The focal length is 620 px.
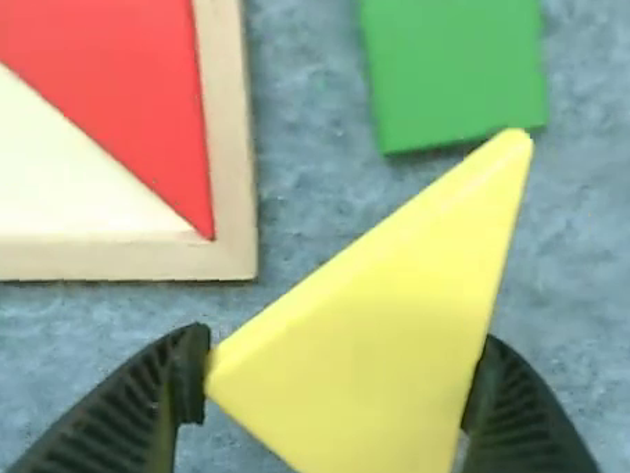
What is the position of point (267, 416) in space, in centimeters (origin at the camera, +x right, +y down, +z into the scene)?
(-0.9, 3.3, 11.4)

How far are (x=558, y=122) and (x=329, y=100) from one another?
50 mm

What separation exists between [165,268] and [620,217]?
0.105 m

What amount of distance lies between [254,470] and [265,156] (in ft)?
0.288

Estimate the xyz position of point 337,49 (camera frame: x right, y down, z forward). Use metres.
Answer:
(0.005, -0.040, 0.135)

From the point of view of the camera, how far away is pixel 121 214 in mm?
147

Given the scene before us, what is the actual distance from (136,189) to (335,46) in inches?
2.19

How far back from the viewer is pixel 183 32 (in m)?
0.125

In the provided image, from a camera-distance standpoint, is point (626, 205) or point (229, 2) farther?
point (626, 205)

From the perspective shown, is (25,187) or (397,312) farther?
(25,187)

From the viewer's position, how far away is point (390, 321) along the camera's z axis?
0.108 metres

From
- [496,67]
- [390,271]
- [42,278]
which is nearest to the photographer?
[390,271]

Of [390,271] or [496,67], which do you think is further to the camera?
[496,67]

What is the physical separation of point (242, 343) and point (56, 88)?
68 millimetres

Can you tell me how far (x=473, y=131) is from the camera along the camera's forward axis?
5.14 inches

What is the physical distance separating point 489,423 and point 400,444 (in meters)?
0.024

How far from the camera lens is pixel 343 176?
14.4 centimetres

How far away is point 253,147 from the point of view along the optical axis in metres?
0.139

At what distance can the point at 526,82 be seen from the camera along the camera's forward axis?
0.417 feet

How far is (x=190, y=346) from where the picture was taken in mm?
113

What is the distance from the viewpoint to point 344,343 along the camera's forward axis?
0.358 ft

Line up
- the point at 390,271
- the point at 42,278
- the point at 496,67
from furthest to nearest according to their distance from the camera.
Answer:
the point at 42,278, the point at 496,67, the point at 390,271

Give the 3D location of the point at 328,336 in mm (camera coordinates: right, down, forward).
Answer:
(2, 17, 108)
